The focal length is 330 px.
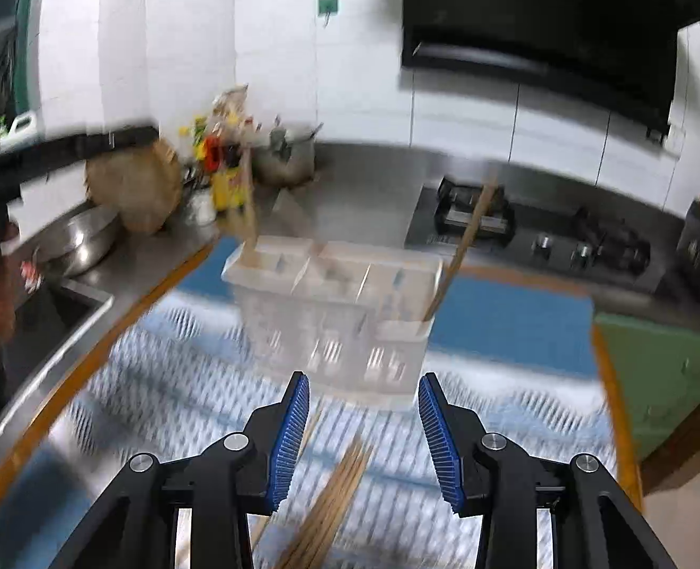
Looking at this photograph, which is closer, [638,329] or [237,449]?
[237,449]

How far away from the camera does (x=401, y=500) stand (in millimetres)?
244

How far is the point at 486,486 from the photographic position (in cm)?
6.3

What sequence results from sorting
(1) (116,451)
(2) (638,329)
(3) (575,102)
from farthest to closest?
(3) (575,102) → (2) (638,329) → (1) (116,451)

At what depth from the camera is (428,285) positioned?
29.5cm

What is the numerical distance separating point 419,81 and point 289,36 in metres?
0.48

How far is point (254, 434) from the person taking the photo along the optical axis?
0.09 meters

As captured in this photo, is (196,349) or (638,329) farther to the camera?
(638,329)

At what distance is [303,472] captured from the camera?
270 mm

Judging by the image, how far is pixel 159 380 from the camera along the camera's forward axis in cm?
35.0

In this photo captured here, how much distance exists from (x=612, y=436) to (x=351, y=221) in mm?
682

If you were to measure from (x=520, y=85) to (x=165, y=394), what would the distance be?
1141mm

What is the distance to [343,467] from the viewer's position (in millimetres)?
269

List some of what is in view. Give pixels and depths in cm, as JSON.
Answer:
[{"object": "blue patterned mat", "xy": [510, 319], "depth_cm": 42.1}, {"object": "white plastic utensil holder", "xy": [331, 309], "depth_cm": 27.0}]

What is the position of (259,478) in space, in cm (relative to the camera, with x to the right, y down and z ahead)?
(-2.3, 4.7, 6.8)

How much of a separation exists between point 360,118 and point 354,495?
3.452 feet

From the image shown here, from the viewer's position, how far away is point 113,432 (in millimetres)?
285

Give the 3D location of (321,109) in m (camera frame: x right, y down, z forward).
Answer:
(-0.102, -0.603, 1.008)
